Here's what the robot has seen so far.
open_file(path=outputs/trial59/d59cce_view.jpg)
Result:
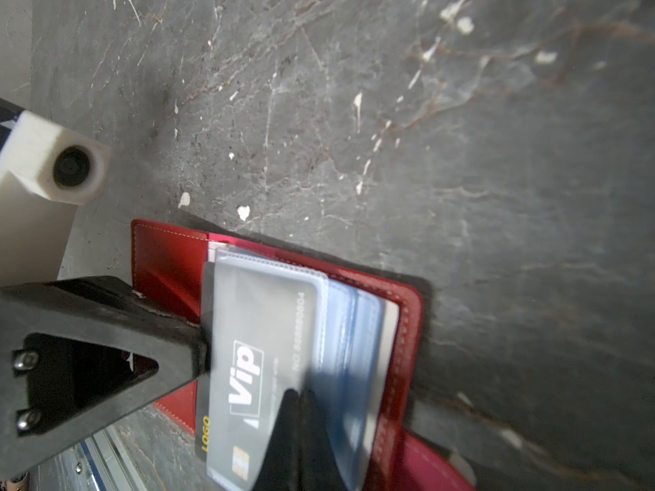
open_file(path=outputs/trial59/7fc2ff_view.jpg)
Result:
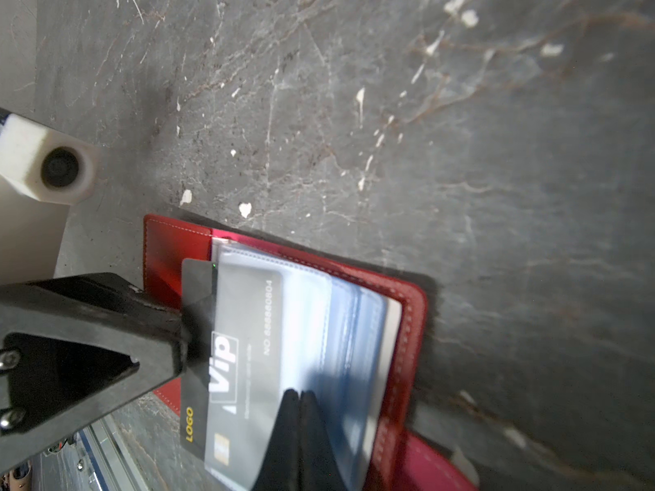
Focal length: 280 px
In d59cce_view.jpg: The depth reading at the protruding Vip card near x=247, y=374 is 10.7 centimetres.
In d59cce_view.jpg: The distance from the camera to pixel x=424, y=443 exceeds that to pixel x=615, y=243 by 2.0 centimetres.
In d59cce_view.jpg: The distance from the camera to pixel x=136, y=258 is 15.3 centimetres.
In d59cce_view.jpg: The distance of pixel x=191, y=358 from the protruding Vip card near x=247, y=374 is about 2.6 centimetres.
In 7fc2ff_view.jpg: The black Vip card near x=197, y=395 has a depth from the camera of 12.0 centimetres.
